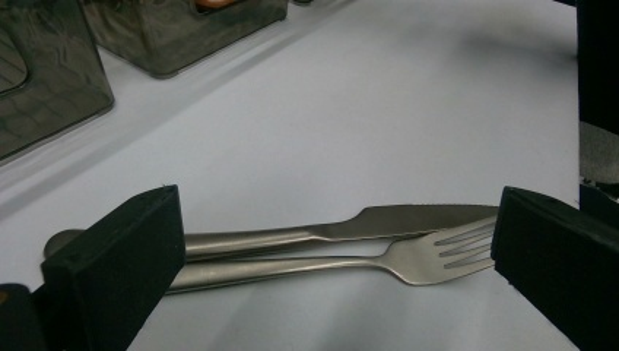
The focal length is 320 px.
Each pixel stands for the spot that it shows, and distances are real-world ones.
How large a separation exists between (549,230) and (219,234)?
4.62 inches

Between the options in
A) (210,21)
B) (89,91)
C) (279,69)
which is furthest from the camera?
(279,69)

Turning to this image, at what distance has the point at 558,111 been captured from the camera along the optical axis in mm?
255

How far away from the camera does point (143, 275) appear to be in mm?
64

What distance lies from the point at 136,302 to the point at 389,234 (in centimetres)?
11.5

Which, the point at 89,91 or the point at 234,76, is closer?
the point at 89,91

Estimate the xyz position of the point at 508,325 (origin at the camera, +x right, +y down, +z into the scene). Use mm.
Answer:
(85, 64, 134)

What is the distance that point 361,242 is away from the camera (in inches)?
5.93

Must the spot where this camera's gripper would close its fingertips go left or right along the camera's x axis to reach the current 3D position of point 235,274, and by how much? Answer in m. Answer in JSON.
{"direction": "left", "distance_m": 0.040}

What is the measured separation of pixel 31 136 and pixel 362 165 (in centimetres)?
17.2

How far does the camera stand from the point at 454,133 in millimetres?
218

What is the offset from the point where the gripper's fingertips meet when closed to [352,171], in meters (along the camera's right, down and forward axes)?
(0.015, -0.010, 0.068)

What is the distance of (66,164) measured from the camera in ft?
0.516

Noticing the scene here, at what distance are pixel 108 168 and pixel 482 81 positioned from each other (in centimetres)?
28.6

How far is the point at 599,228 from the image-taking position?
66 millimetres

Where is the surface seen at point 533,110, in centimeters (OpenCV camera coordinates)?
(18.0, -5.2, 25.3)

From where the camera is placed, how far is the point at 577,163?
21.6cm

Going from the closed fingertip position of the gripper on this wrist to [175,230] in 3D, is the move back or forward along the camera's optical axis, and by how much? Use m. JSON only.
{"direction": "back", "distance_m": 0.036}

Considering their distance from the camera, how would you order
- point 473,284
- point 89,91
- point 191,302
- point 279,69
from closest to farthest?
1. point 191,302
2. point 473,284
3. point 89,91
4. point 279,69

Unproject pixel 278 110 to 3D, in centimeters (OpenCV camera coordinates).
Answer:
(-2.1, -4.3, 20.8)

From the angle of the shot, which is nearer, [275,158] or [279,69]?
[275,158]

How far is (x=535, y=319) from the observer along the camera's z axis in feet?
0.452

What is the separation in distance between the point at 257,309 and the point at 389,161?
0.113 meters

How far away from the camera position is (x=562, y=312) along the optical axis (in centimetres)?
7.0

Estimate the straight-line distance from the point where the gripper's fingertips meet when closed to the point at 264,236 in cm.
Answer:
4.6

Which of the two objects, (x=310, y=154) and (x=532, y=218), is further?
(x=310, y=154)

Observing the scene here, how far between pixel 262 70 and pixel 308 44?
0.061 metres
